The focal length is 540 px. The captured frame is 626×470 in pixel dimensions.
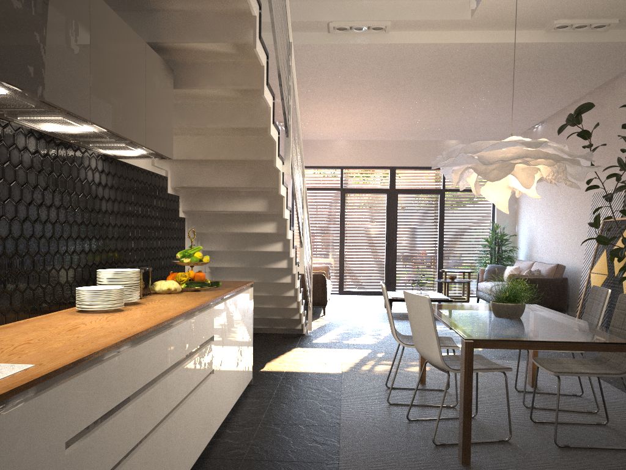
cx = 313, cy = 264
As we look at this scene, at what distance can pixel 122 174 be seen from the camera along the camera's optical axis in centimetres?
332

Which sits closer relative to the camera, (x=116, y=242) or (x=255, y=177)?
(x=116, y=242)

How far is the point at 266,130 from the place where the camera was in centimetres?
367

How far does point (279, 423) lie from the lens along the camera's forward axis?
3.67 m

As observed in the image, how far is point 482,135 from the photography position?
1107cm

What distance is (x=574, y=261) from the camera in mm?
8854

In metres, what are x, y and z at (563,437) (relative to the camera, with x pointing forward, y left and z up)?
(3.46, -1.60, -1.11)

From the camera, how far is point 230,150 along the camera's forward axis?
3875 mm

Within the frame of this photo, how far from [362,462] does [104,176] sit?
2.17 meters

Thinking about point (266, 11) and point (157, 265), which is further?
point (266, 11)

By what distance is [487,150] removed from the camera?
3.44 m

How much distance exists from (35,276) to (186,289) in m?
1.29

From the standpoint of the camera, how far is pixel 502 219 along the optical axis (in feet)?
39.2

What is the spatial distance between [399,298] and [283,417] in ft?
18.0

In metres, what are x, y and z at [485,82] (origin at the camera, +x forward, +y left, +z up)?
(7.37, -2.35, 2.48)

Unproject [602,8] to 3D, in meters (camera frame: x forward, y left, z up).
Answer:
(5.30, -2.84, 2.51)

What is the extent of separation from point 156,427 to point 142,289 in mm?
1171

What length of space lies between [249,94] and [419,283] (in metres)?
6.64

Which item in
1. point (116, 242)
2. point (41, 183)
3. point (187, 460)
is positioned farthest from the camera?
point (116, 242)

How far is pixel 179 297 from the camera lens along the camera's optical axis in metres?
3.27

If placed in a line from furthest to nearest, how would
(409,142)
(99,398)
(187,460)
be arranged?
(409,142) → (187,460) → (99,398)

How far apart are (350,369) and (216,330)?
220 centimetres

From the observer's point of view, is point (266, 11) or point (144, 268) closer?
point (144, 268)
